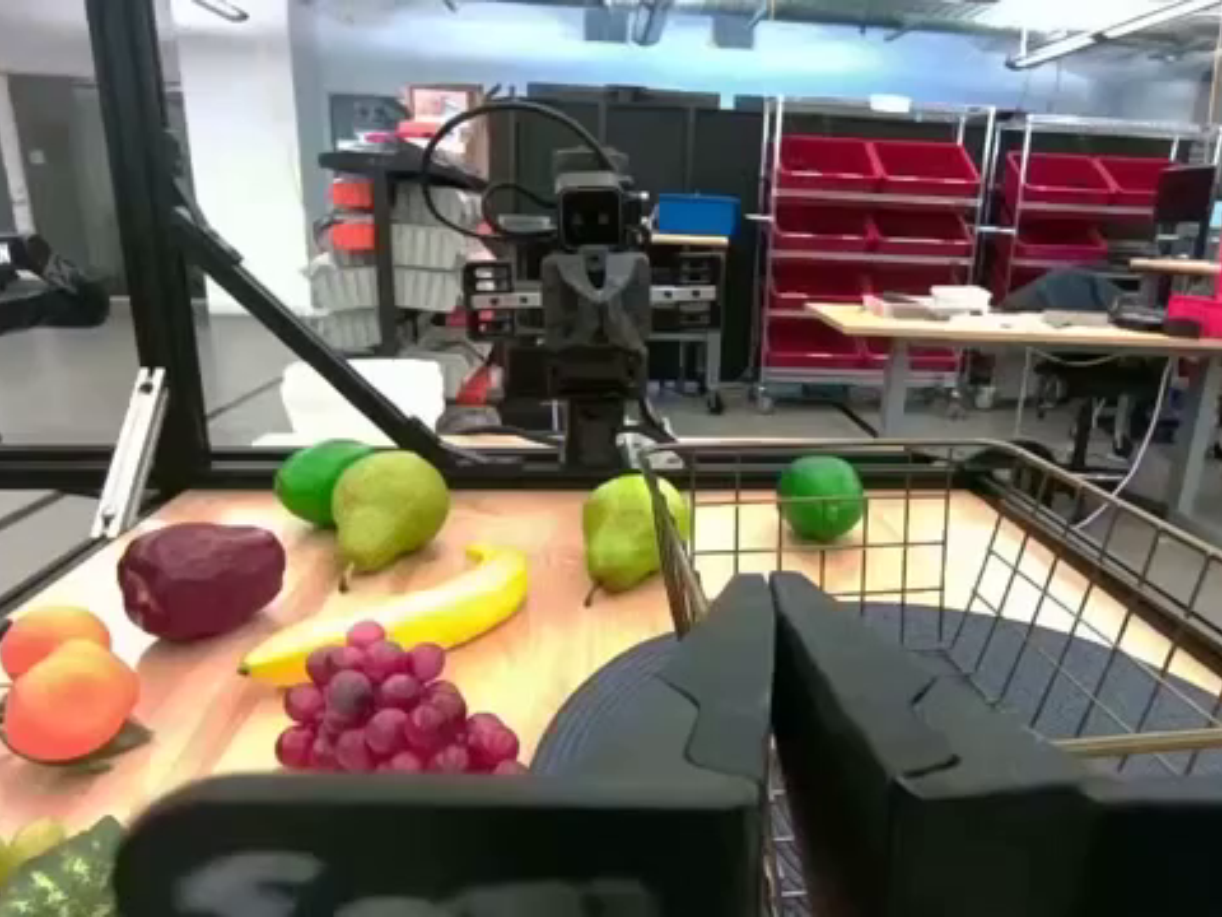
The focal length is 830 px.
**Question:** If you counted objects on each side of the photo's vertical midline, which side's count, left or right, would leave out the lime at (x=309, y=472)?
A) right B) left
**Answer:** A

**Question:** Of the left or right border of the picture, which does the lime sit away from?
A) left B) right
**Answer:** B

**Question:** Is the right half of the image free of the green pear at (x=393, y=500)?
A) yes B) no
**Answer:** A

